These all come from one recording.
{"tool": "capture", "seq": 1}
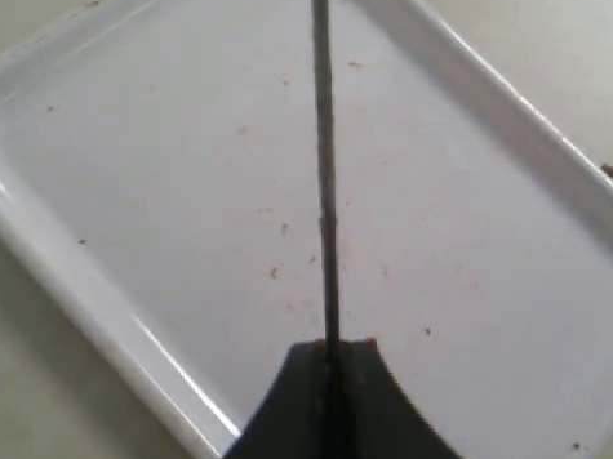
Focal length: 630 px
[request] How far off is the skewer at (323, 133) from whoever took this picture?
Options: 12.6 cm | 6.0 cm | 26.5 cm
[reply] 26.5 cm
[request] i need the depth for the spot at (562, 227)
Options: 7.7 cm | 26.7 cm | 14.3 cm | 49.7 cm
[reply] 26.7 cm
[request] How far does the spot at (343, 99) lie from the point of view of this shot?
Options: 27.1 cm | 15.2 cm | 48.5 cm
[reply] 27.1 cm
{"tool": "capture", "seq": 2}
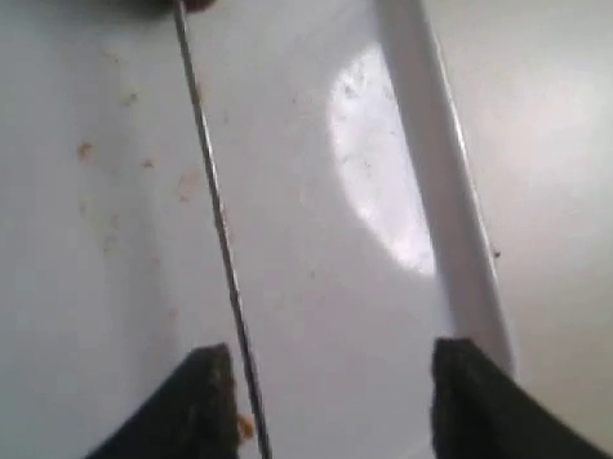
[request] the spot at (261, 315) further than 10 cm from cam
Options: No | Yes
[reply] Yes
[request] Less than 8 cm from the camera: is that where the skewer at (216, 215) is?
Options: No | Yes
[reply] No
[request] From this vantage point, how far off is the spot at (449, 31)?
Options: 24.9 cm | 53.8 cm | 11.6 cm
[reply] 24.9 cm
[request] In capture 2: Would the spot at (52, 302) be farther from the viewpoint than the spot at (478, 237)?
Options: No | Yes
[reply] No
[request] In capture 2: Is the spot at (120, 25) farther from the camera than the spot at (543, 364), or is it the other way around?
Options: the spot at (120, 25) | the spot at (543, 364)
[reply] the spot at (543, 364)
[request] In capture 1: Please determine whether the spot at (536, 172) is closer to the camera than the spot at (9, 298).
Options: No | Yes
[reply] No
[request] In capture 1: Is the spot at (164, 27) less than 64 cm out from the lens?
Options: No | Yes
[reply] Yes
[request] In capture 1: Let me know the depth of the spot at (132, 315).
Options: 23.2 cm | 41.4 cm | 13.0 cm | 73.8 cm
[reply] 23.2 cm
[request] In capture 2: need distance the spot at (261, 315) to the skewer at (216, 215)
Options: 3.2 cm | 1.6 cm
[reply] 3.2 cm
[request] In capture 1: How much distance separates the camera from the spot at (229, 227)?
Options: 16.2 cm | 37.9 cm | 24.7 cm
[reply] 24.7 cm
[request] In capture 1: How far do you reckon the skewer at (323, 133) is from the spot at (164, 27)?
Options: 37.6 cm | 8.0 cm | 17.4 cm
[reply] 8.0 cm
